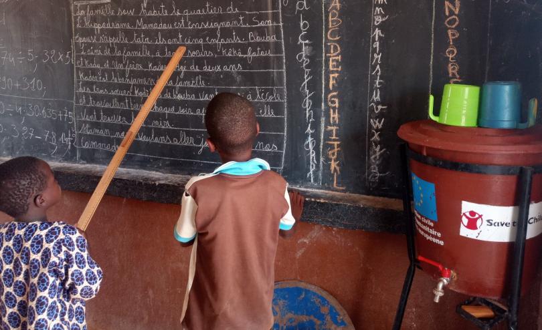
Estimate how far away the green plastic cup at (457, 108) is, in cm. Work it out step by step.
Opposite edges: (428, 105), (479, 105)
Real size ≈ 18.1 cm
Size in the image = 479 - 428 = 51 px
Focal length ≈ 500 px
Depth = focal length · real size / size in the image = 500 · 18.1 / 51 = 177.5 cm
